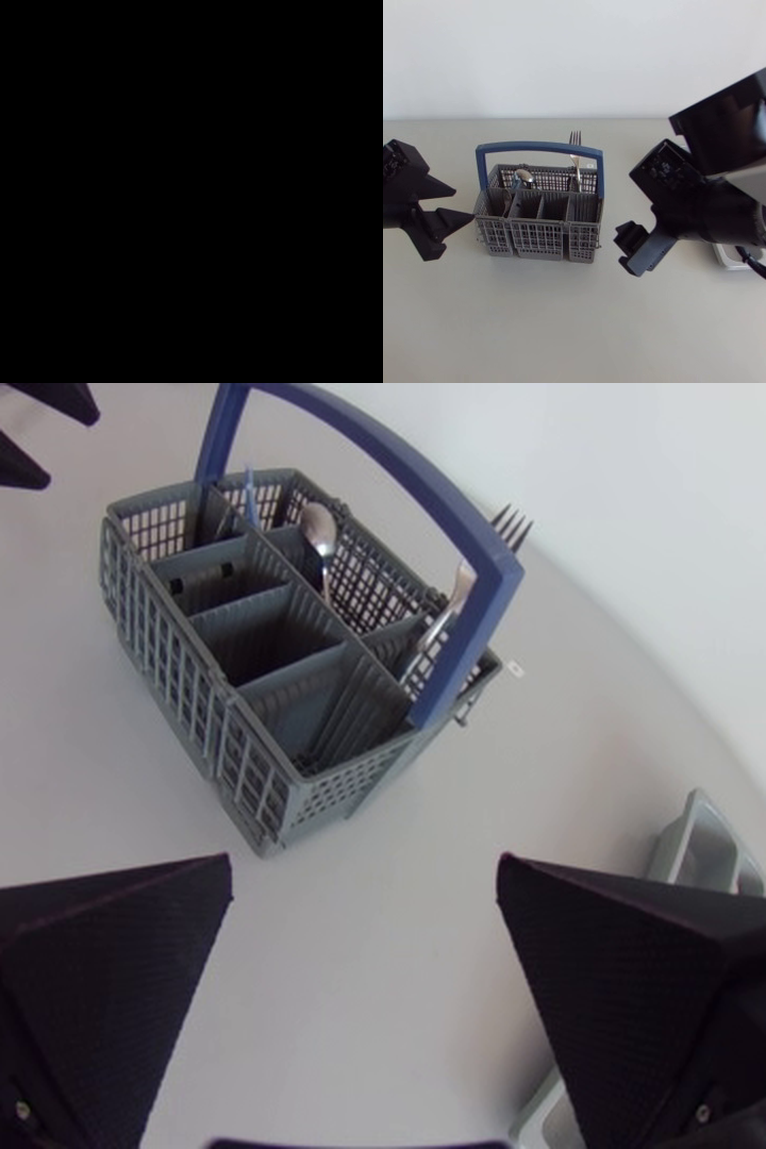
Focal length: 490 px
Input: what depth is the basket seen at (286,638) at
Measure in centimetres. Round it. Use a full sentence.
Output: In camera coordinates, the basket seen at (286,638) has a depth of 28 cm.
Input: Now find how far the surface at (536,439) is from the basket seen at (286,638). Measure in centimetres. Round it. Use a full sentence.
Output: Measured point to point, the basket seen at (286,638) and the surface at (536,439) are 54 cm apart.
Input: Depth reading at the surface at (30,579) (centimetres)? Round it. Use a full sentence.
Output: The z-distance from the camera to the surface at (30,579) is 31 cm.
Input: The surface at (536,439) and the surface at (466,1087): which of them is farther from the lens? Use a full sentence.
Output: Of the surface at (536,439) and the surface at (466,1087), the more remote from the camera is the surface at (536,439).
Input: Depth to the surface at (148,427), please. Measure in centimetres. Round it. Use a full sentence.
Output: The camera is separated from the surface at (148,427) by 48 cm.
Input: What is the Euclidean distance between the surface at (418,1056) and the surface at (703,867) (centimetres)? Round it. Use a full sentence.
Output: The surface at (418,1056) and the surface at (703,867) sit about 35 cm from each other.
